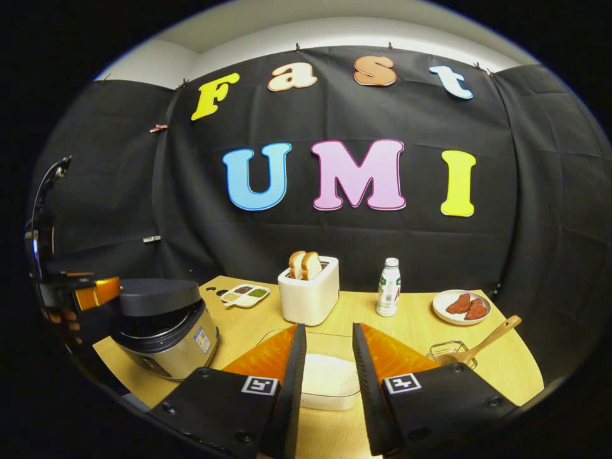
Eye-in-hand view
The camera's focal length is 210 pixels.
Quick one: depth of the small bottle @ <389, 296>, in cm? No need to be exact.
53 cm
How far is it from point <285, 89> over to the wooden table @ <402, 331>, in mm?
1181 mm
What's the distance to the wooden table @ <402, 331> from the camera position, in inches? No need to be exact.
18 in
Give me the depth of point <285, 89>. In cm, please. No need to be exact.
75 cm
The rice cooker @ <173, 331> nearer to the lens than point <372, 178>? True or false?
true
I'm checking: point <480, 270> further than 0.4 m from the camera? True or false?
true
